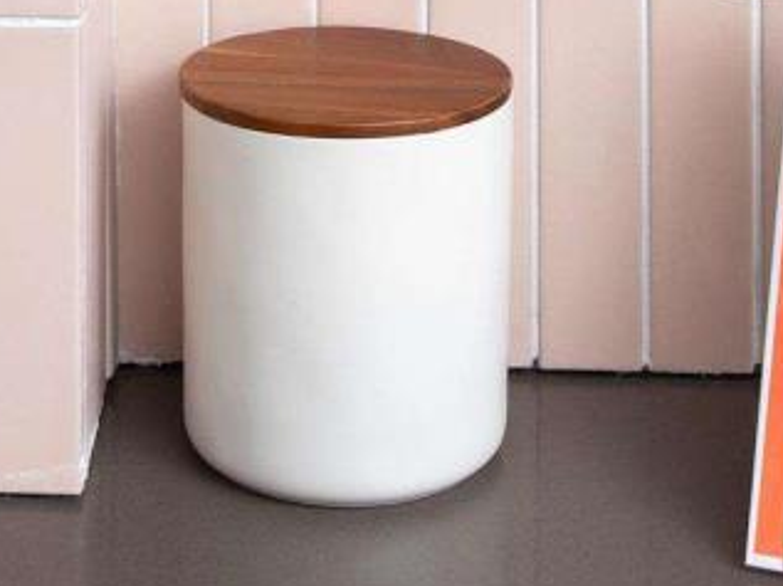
Find the real distance, not the image one, between the point at (25, 359) and the wooden canister lid seen at (344, 82). In centimeters, please. Just the number.
=> 18
Camera distance of the wooden canister lid seen at (344, 82) in centimeters? Just the number.
=> 172
Tell me how far into the scene the point at (534, 184) sits, measured from the camera. In centimeters, please. Just the number.
=> 182
Estimate how far from the lens the point at (25, 359) is. In centimeters, please. Just the number.
=> 172
The point at (569, 117) — depth in centimeters? Just the number.
=> 181
